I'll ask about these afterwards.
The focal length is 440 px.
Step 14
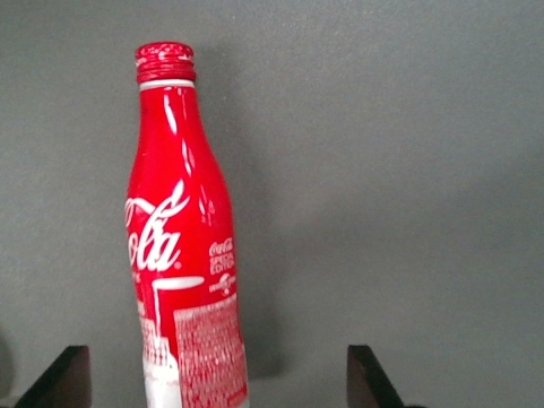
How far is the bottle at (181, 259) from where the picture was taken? Approximately 19.0 cm.
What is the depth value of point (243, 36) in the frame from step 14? Approximately 23.2 cm.
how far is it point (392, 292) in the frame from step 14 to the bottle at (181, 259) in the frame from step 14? Approximately 12.3 cm.
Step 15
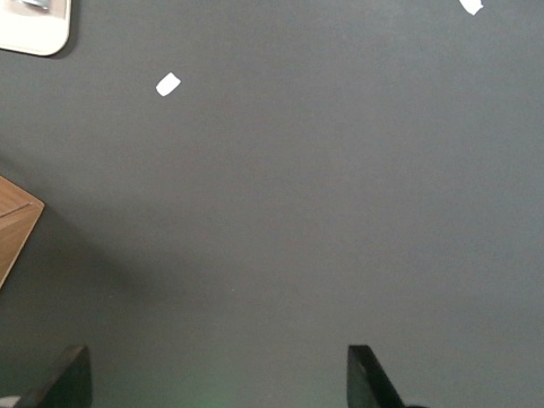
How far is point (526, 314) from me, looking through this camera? Approximately 62.8 cm.
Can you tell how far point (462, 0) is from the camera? Approximately 52.6 cm.
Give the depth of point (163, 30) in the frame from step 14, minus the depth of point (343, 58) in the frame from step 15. -30.8 cm.
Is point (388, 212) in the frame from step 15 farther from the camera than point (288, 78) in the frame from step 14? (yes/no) Yes.
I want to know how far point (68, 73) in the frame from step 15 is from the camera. Approximately 53.6 cm.
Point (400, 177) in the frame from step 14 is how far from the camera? Approximately 24.0 cm.
